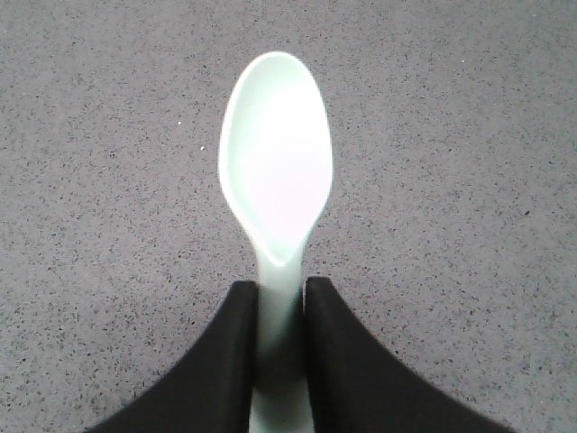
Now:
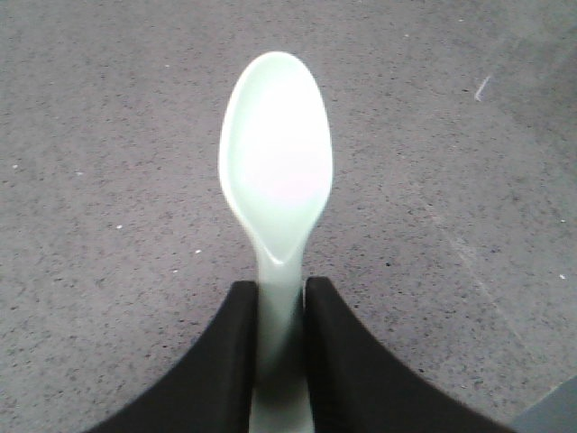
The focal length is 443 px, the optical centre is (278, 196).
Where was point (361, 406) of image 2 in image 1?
on the gripper
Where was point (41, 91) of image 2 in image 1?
[353, 53]
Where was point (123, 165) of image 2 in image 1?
[417, 138]
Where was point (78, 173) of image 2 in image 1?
[379, 133]
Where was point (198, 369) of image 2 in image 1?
on the gripper
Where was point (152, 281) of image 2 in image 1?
[435, 247]
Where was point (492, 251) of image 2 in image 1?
out of view
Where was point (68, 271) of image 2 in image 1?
[363, 213]
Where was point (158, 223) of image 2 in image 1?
[444, 198]
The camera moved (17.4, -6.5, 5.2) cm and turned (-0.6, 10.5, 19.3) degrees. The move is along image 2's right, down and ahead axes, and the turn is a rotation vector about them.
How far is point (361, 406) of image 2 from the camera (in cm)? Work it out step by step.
Same point in image 1: it moves with the camera, so can't triangulate
Depth ≈ 6.5 cm
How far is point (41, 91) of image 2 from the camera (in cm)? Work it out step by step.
Same point in image 1: (353, 53)
Lens distortion: small
Corrected for the turn = (353, 53) rotated by (0.6, -10.5, -19.3) degrees = (221, 45)
Parallax in x = 221 - 41 = 180 px
Pixels from centre = 221 - 278 = -57 px
Depth = (focal length · move right - pixels from centre · move ahead) / parallax = (443 · 17.4 - (-57) · 5.2) / 180 = (7708.2 - (-296.4)) / 180 = 8004.6 / 180 = 44.5 cm
